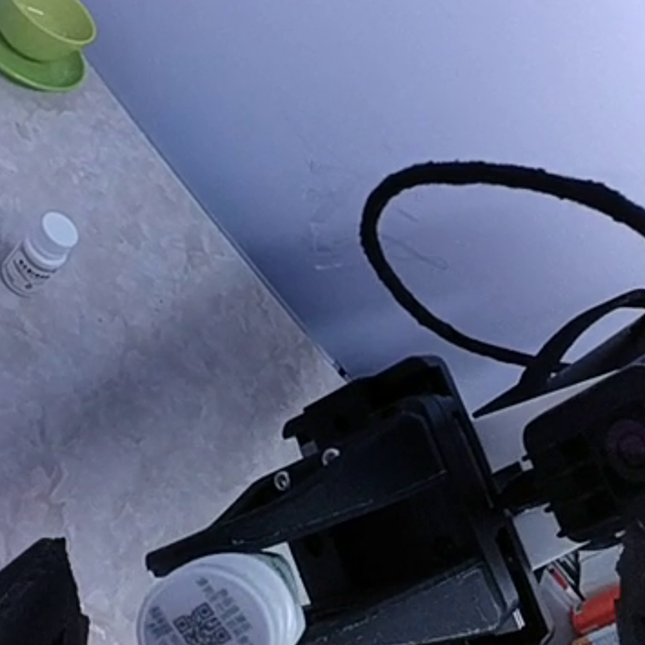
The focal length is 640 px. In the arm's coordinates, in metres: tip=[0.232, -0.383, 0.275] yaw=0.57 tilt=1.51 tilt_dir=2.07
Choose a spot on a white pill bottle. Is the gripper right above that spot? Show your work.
White pill bottle: at (222, 620)
Going straight down, the gripper lands at: (265, 613)
Error right in the image ≈ -0.005 m
Error up in the image ≈ -0.002 m
Image right, in the arm's axes = (cos(yaw), sin(yaw)) = (cos(0.57), sin(0.57)) = (0.842, 0.540)
Image up, in the arm's axes = (-sin(yaw), cos(yaw)) = (-0.540, 0.842)
Move = error right × image right + error up × image up = -0.005 × (0.842, 0.540) + (-0.002) × (-0.540, 0.842) = (-0.003, -0.004) m
Target = tip + move = (0.232, -0.383) + (-0.003, -0.004) = (0.229, -0.387) m
Length of the move = √((-0.003)² + (-0.004)²) = 0.005 m
Lined up (within 0.02 m)? 0.005 < 0.02, so yes
